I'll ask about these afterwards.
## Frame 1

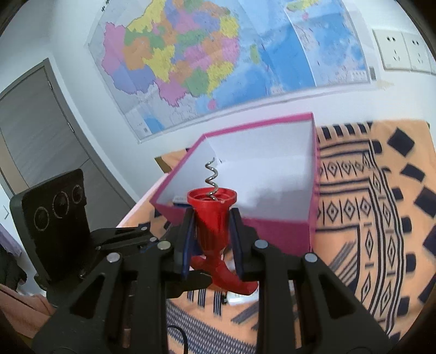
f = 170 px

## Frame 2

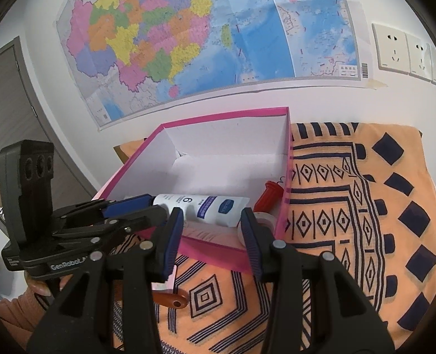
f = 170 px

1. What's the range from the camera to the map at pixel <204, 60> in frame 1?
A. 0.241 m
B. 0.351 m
B
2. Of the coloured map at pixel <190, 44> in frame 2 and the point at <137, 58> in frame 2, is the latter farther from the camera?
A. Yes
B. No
A
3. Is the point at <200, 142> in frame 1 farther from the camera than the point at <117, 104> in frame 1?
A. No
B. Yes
A
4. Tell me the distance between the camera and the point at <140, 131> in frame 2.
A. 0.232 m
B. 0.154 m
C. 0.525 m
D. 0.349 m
C
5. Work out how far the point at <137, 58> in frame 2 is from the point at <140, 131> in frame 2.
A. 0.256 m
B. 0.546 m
A
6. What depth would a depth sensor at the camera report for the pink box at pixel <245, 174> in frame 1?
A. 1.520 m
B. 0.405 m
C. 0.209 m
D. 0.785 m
B
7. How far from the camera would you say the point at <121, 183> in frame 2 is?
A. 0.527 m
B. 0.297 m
B
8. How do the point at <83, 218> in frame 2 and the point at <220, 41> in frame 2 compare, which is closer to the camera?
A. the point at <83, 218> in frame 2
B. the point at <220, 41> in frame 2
A
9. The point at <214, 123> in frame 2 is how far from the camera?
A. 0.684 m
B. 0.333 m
B
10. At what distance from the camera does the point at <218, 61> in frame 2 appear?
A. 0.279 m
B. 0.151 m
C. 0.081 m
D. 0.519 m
A
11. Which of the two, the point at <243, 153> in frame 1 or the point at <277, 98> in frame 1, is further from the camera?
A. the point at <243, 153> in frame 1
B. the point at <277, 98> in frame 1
A
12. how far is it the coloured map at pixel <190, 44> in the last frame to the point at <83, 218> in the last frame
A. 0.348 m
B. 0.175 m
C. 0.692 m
A
